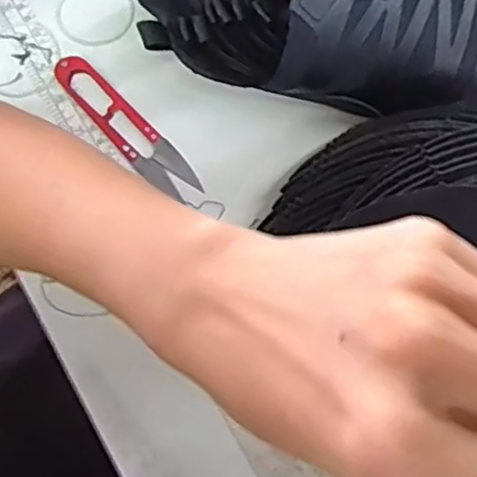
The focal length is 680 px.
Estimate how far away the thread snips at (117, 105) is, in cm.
42.9
